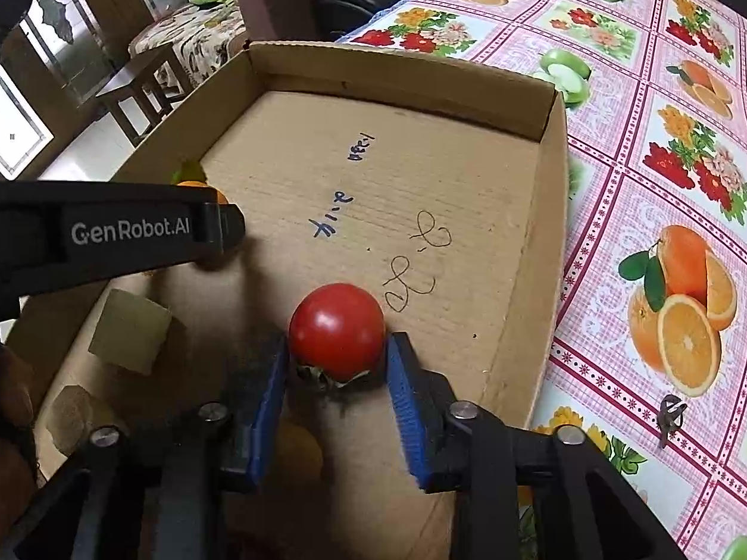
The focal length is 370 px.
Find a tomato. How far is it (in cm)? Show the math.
Pixel: (336, 331)
Edge pixels: (296, 309), (382, 351)
Apparent size = √((382 − 296)² + (351 − 309)²) = 96 px
Actual size ≈ 3.0 cm
Depth = focal length × actual size / apparent size = 370 × 3.0 / 96 = 11.6 cm
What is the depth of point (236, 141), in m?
0.220
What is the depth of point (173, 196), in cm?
7.6
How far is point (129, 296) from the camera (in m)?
0.134
